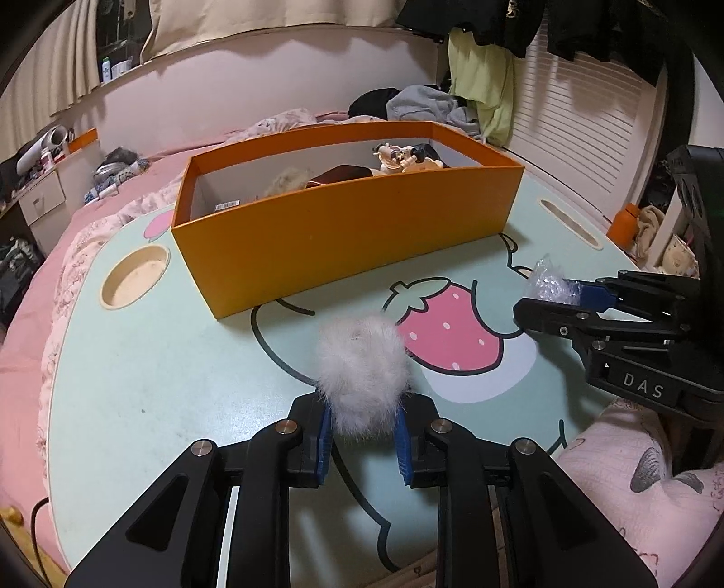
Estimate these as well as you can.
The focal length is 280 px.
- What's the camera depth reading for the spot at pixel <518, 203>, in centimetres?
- 27.0 centimeters
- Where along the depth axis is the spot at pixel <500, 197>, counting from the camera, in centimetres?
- 18.0 centimeters
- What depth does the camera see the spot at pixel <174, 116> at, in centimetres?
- 90.7 centimeters
